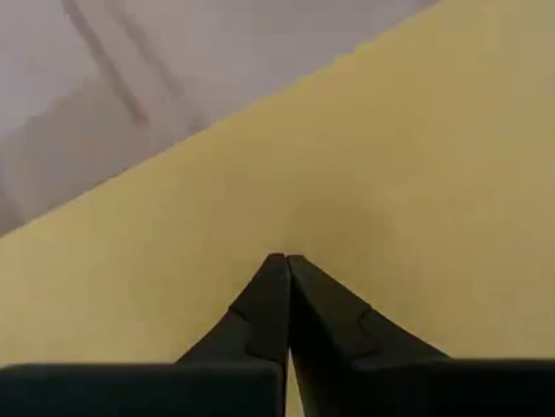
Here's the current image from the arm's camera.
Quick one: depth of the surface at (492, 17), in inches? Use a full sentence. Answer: The surface at (492, 17) has a depth from the camera of 4.4 inches.
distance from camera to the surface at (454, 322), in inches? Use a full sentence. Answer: The camera is separated from the surface at (454, 322) by 4.1 inches.
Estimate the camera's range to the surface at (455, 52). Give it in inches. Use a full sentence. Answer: Relative to the camera, the surface at (455, 52) sits at a depth of 4.3 inches.
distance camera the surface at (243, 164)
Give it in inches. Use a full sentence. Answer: Relative to the camera, the surface at (243, 164) sits at a depth of 4.5 inches.
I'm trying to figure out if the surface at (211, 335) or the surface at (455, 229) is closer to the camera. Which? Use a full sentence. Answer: Comparing the surface at (211, 335) with the surface at (455, 229), the nearer to the camera is the surface at (211, 335).
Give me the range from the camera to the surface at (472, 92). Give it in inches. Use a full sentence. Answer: Looking through the camera, the surface at (472, 92) is about 4.3 inches away.
